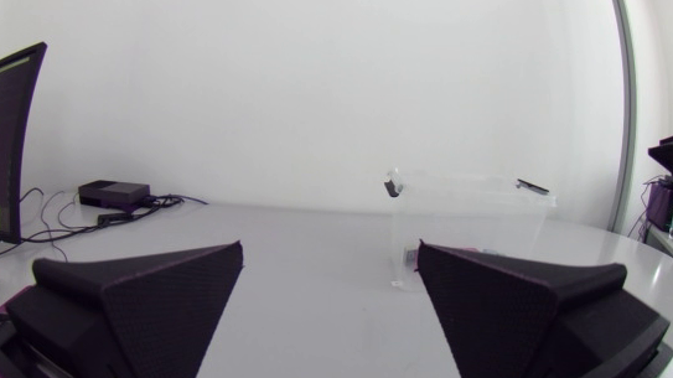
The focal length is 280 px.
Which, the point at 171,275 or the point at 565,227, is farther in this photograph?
the point at 565,227

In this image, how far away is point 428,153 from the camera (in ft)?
2.614

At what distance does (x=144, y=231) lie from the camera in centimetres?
54.3

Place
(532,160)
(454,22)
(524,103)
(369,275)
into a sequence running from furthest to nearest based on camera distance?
(532,160), (524,103), (454,22), (369,275)

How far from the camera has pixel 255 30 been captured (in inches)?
26.95

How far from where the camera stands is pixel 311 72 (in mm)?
725

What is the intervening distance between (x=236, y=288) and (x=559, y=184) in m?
1.149

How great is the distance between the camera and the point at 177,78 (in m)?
0.701

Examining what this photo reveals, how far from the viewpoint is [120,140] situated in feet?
2.391

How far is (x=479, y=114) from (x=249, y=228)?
2.429 feet

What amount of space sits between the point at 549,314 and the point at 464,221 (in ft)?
1.213

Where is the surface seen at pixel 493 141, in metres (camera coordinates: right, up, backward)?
(0.511, 0.147, -0.800)

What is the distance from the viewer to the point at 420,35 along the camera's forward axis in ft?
2.331

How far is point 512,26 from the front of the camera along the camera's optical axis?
70.6 centimetres

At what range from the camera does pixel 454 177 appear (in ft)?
1.748

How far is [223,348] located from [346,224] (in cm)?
48.4

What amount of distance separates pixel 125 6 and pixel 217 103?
0.558m

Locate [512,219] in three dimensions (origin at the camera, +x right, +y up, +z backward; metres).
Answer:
(0.273, -0.051, -0.374)

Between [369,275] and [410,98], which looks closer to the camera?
[369,275]

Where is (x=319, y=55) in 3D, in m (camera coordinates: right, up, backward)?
(-0.047, 0.369, -0.714)

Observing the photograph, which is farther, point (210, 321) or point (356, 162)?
point (356, 162)

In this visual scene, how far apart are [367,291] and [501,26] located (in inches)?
35.80

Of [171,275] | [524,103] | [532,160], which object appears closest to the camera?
[171,275]
